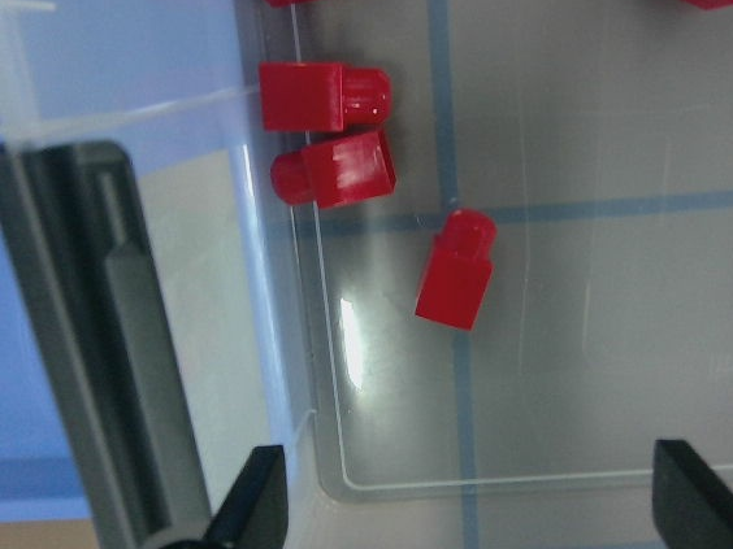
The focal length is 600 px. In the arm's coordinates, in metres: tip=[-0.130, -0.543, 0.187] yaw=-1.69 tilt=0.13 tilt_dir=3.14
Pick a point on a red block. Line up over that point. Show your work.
Red block: pixel (458, 275)
Spot straight below the gripper: (441, 285)
Error right in the picture ≈ 0.008 m
Error up in the picture ≈ 0.005 m
Picture right, in the arm's axes = (cos(yaw), sin(yaw)) = (cos(-1.69), sin(-1.69)) = (-0.119, -0.993)
Picture up, in the arm's axes = (-sin(yaw), cos(yaw)) = (0.993, -0.119)
Move = error right × picture right + error up × picture up = 0.008 × (-0.119, -0.993) + 0.005 × (0.993, -0.119) = (0.004, -0.009) m
New position = tip + move = (-0.130, -0.543) + (0.004, -0.009) = (-0.126, -0.552) m
Length of the move = √(0.004² + (-0.009)²) = 0.010 m
Lined up before moving (within 0.02 m)? 0.010 < 0.02, so yes
